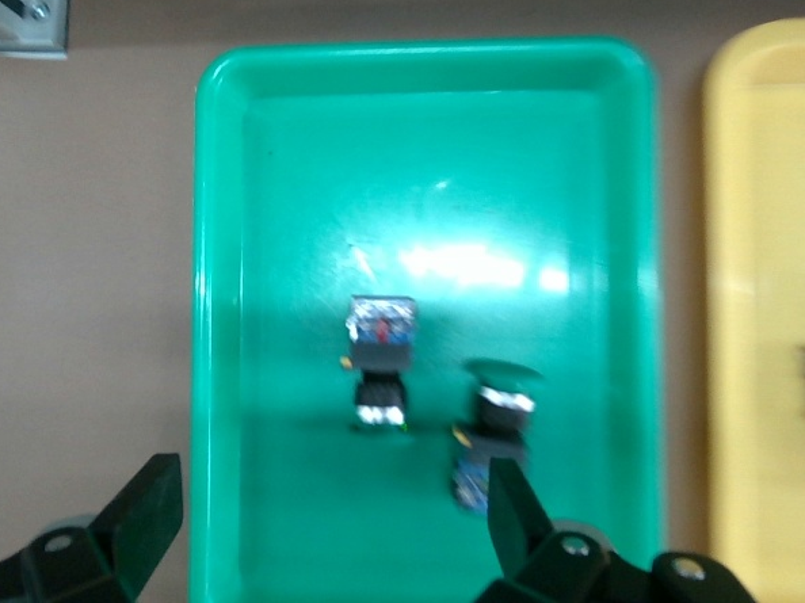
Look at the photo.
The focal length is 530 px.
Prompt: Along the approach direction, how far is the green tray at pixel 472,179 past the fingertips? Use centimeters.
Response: 15.6 centimeters

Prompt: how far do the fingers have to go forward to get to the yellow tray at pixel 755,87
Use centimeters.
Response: 15.0 centimeters

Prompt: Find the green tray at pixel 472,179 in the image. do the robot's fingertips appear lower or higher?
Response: Lower

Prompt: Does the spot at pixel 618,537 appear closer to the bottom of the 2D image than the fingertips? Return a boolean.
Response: True

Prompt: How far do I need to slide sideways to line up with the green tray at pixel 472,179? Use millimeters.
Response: Right: 69 millimeters

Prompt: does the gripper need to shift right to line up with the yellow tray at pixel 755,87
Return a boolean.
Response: True

